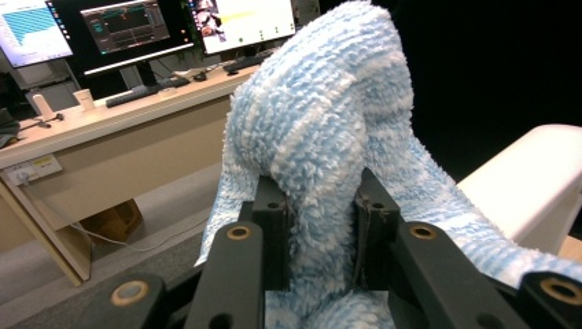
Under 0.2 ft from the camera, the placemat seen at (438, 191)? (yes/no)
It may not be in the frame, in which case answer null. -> null
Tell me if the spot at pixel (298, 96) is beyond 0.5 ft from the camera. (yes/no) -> No.
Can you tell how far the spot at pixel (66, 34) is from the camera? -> 4.7 ft.
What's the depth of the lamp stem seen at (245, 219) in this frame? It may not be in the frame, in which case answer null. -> null
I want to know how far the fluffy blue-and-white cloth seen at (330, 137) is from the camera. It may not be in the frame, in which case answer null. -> 0.3 ft.
